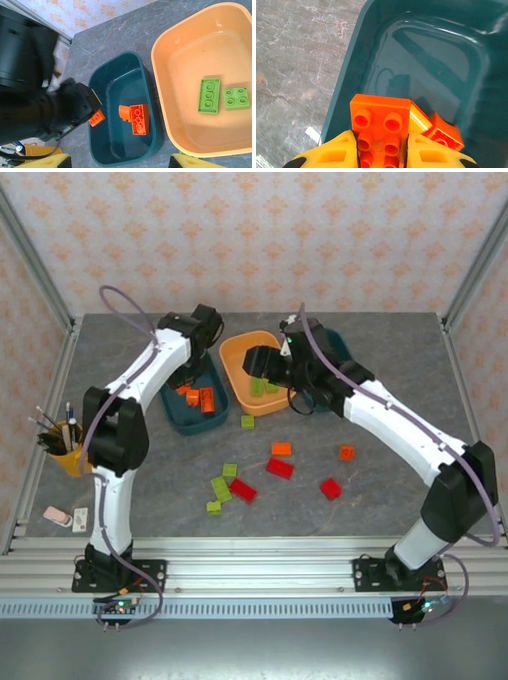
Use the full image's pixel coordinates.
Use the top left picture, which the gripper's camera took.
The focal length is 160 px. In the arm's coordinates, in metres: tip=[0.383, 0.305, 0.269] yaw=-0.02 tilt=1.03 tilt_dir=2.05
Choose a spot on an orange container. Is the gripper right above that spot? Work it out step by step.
Orange container: pixel (163, 83)
Going straight down, the gripper lands at: (212, 165)
Gap right in the image ≈ -0.048 m
Gap up in the image ≈ 0.151 m
Image right, in the arm's axes = (cos(yaw), sin(yaw)) = (cos(-0.02), sin(-0.02)) = (1.000, -0.020)
Image up, in the arm's axes = (-sin(yaw), cos(yaw)) = (0.020, 1.000)
Move = gap right × image right + gap up × image up = -0.048 × (1.000, -0.020) + 0.151 × (0.020, 1.000) = (-0.045, 0.152) m
New position = tip + move = (0.383, 0.305) + (-0.045, 0.152) = (0.338, 0.457) m
Length of the move = √((-0.045)² + 0.152²) = 0.159 m
Lined up (within 0.02 m)? 0.159 ≥ 0.02, so no
